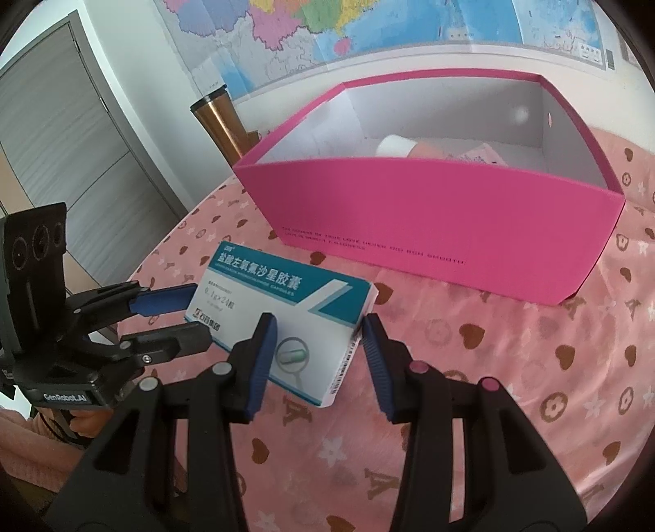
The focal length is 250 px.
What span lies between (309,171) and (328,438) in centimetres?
17.8

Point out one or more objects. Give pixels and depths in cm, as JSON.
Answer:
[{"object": "white-capped bottle", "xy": [394, 146], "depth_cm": 15.7}]

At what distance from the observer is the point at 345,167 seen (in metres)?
0.144

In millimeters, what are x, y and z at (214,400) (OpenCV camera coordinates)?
(-30, 42, 60)

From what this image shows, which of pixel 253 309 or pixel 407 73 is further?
pixel 407 73

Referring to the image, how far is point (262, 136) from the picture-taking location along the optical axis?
0.518 meters

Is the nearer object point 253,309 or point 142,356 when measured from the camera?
point 142,356

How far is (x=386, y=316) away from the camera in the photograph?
0.178m

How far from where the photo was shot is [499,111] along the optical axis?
21.5cm

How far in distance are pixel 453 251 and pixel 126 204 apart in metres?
1.475

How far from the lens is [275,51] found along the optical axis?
14.09 inches

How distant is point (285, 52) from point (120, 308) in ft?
1.563

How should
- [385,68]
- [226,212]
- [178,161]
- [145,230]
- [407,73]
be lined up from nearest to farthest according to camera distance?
[407,73], [385,68], [226,212], [178,161], [145,230]

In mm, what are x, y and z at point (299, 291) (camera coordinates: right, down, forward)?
(-9, 18, 129)

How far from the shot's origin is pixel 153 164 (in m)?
1.112

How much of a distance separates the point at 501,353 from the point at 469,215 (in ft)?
0.305

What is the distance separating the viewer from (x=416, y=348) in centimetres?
15.2

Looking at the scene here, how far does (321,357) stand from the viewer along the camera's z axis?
0.362 feet
